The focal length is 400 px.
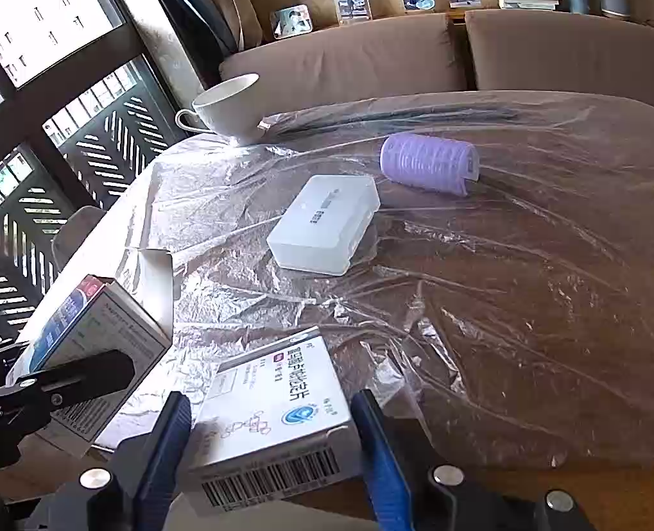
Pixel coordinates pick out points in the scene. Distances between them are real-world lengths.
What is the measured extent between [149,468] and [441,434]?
136 millimetres

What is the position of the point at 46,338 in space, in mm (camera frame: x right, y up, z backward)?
(-117, -29, -135)

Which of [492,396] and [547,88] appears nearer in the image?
[492,396]

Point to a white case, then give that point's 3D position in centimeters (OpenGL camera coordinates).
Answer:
(324, 223), at (-0.1, 2.8, -26.3)

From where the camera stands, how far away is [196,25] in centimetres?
132.8

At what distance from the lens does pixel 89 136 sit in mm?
1261

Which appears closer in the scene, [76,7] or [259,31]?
[76,7]

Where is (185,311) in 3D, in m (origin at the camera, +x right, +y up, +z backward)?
(-0.102, -0.033, -0.272)

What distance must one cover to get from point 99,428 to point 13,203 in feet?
4.19

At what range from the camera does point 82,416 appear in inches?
5.19

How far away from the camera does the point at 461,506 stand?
2.50 inches

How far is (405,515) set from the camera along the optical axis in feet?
0.22

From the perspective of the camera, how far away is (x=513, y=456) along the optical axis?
5.85 inches

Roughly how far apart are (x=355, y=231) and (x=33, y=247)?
4.153ft

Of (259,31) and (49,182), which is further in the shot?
(259,31)

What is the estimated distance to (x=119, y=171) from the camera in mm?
1403

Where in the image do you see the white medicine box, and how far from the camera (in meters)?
(273,422), 0.099 meters

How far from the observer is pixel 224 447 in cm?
9.2

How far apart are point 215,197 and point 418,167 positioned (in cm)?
20.3
